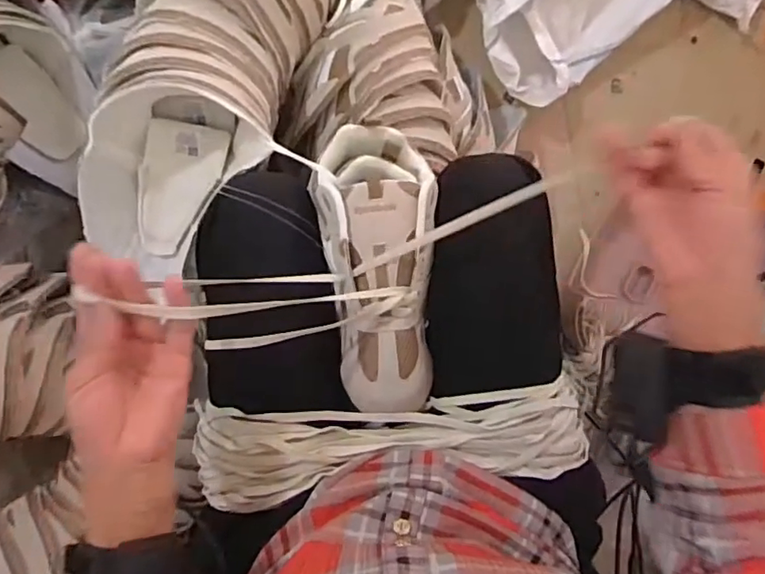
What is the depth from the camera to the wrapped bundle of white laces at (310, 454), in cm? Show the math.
Edges: (196, 461), (583, 430)
Real size across the view: about 34.0 cm
Size in the image = sqrt((583 - 196)^2 + (461 - 430)^2) = 388 px
Focal length: about 570 px
Depth = focal length * real size / size in the image = 570 * 34.0 / 388 = 49.9 cm
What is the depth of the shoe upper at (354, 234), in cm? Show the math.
Edges: (372, 126), (372, 412)
Real size across the view: about 25.2 cm
Size in the image = 412 - 126 = 286 px
Depth = focal length * real size / size in the image = 570 * 25.2 / 286 = 50.2 cm
